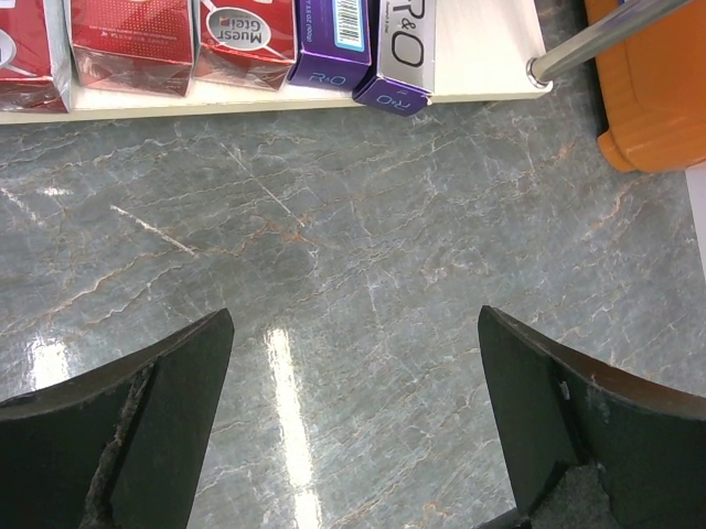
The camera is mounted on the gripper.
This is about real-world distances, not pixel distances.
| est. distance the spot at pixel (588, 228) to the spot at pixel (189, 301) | 46.4 centimetres |
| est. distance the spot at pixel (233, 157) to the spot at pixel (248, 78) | 8.4 centimetres |
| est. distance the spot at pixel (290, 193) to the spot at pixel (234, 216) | 5.1 centimetres |
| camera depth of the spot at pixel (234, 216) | 33.9 centimetres |
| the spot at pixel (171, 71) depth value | 23.5 centimetres |
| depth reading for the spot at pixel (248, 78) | 27.2 centimetres |
